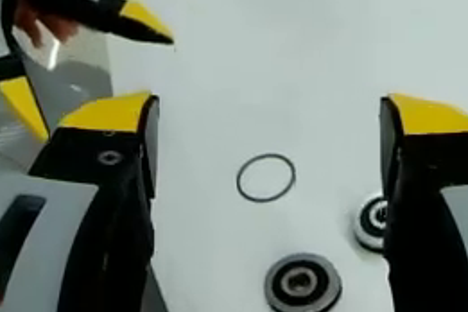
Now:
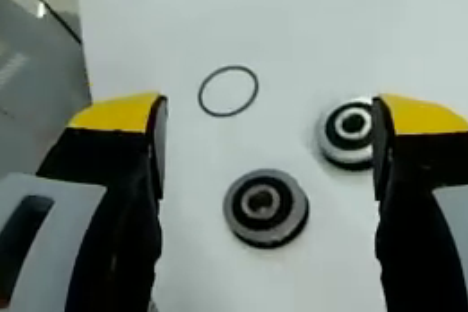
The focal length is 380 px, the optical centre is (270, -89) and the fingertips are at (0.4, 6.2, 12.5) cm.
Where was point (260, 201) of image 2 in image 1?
[299, 281]
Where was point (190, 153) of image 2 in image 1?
[229, 234]
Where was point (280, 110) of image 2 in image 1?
[316, 198]
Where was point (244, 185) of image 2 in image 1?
[284, 267]
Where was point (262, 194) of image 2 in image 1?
[301, 275]
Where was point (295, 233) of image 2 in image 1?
[329, 307]
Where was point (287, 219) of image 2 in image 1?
[323, 296]
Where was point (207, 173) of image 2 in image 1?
[246, 254]
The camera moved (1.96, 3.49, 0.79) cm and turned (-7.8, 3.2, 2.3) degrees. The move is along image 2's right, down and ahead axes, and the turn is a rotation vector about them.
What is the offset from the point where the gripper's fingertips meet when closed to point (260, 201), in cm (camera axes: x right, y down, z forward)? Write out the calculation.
In image 1: (299, 281)
Lens distortion: too large to triangulate
Depth by eye: about 14.4 cm
Right of the camera: about -0.5 cm
Down from the camera: about 14.0 cm
From the fingertips = (right, down, depth) - fingertips = (-0.5, 14.0, 14.4) - (0.4, 6.2, 12.5) = (-0.9, 7.8, 1.9) cm
Would the fingertips close on that exact spot? no
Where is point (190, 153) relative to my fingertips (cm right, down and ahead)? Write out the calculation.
In image 1: (229, 234)
Lens distortion: too large to triangulate
Depth by eye: about 19.7 cm
Right of the camera: about -4.9 cm
Down from the camera: about 14.9 cm
From the fingertips = (right, down, depth) - fingertips = (-4.9, 14.9, 19.7) - (0.4, 6.2, 12.5) = (-5.3, 8.7, 7.2) cm
Would the fingertips close on that exact spot? no
